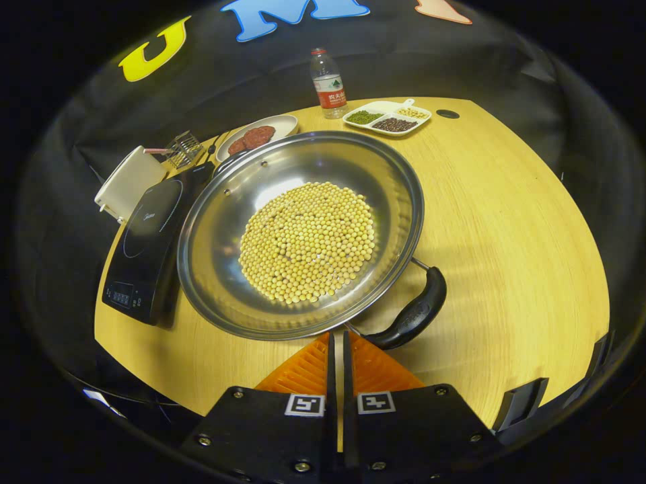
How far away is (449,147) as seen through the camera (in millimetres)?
284

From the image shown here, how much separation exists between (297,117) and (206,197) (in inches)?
15.71

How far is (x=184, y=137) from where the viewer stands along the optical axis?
0.469 m

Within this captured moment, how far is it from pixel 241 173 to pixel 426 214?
0.805 ft

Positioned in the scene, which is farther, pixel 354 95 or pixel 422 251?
pixel 354 95

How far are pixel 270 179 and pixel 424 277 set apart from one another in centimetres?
23.3

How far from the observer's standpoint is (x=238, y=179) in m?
0.264

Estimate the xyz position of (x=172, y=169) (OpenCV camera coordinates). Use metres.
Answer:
(-0.484, -0.264, 0.524)

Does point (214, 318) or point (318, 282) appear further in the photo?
point (318, 282)

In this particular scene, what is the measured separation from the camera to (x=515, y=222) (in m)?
0.190

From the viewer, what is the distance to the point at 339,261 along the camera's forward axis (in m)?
0.210

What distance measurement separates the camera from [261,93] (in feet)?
1.470

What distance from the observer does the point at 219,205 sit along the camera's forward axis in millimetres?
256

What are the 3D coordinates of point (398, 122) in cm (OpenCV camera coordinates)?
(14.5, -27.0, 34.2)

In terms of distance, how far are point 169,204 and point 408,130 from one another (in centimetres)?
45.4

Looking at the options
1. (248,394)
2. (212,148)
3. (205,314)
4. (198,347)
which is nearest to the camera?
(248,394)

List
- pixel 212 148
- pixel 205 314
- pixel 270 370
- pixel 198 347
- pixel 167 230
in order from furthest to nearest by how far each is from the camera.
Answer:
pixel 212 148
pixel 167 230
pixel 198 347
pixel 270 370
pixel 205 314

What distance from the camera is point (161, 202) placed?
33.1cm

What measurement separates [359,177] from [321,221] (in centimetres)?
7.3

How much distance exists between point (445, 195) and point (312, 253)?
0.189 meters

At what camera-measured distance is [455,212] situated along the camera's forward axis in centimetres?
22.4

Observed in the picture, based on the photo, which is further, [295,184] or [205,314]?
[295,184]

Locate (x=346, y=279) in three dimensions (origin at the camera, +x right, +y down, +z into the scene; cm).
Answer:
(2.2, 4.1, 19.8)
